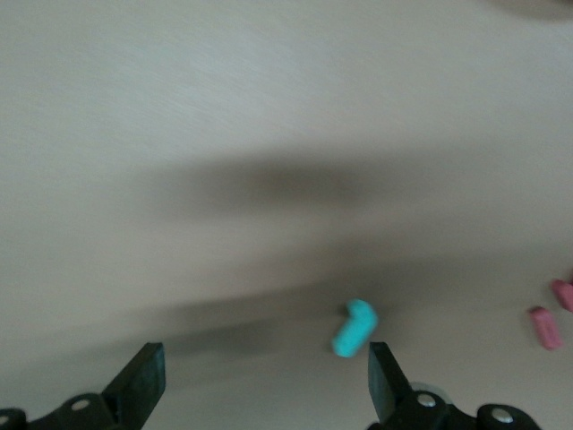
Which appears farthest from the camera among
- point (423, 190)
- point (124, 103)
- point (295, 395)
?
point (295, 395)

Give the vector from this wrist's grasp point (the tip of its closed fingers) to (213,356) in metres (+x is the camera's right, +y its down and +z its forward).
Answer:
(-0.034, 0.018, 0.037)

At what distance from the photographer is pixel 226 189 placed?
180 millimetres

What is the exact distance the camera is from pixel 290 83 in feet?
0.559

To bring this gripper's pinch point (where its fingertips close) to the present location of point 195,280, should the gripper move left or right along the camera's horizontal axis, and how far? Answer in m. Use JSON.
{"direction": "left", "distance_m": 0.041}

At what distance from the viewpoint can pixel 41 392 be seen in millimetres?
199

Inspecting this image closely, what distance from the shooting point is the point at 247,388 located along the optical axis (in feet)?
0.681

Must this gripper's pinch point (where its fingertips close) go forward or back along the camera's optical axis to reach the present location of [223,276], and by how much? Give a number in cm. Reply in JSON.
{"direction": "forward", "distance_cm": 2.6}

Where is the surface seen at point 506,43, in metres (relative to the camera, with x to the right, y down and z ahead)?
(0.109, -0.088, 0.173)

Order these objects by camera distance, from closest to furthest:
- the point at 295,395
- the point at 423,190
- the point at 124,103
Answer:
the point at 124,103, the point at 423,190, the point at 295,395

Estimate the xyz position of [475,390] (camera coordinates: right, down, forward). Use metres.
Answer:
(0.120, 0.110, 0.221)

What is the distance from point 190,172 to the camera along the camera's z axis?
0.177m

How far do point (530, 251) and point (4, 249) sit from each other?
0.292m

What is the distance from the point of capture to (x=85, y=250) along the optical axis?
18.2 cm

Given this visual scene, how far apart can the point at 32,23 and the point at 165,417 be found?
0.219 m

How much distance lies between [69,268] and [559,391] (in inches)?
12.28

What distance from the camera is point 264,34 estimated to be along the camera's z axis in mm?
164

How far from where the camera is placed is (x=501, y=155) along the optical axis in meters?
0.187

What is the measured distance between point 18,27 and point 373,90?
0.550 feet

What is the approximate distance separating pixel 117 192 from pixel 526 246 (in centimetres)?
23.0

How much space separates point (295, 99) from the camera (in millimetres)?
172

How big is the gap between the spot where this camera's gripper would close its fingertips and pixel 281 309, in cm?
3.6

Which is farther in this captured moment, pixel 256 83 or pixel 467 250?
pixel 467 250

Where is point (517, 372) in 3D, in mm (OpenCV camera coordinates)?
(147, 99, 221)

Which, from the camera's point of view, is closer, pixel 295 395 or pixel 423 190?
pixel 423 190

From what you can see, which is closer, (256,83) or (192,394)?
(256,83)

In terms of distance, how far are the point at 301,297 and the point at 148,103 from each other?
13.0 centimetres
